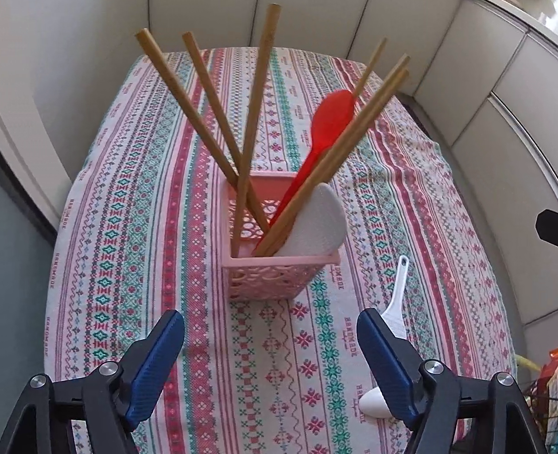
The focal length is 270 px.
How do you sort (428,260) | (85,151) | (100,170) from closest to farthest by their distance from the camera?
1. (100,170)
2. (428,260)
3. (85,151)

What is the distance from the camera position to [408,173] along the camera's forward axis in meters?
0.392

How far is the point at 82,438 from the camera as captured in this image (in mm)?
138

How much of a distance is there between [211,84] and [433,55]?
1.266 metres

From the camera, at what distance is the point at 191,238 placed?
272 millimetres

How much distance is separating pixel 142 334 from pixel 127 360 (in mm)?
168

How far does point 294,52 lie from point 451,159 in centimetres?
79.2

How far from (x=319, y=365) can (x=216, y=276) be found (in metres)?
0.132

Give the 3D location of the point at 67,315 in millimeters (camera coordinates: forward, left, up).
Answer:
(198, 207, -85)

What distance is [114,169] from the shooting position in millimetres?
297

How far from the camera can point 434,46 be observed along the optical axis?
86.8 cm

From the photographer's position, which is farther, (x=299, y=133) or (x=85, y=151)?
(x=85, y=151)

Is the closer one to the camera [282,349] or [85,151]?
[282,349]

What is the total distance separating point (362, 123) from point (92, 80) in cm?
64.8

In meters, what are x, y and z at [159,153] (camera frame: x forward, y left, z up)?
(0.327, 0.156, 0.099)

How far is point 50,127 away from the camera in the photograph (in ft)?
1.129

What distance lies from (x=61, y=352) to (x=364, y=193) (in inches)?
15.83

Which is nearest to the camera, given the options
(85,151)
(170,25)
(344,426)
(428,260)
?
(344,426)

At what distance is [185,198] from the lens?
0.295 meters

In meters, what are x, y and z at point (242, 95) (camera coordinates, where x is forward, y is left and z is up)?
(0.430, 0.061, 0.226)

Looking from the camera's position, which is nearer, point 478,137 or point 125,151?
point 125,151

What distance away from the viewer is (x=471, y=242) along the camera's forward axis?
1.166ft

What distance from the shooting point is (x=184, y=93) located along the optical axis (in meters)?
0.142
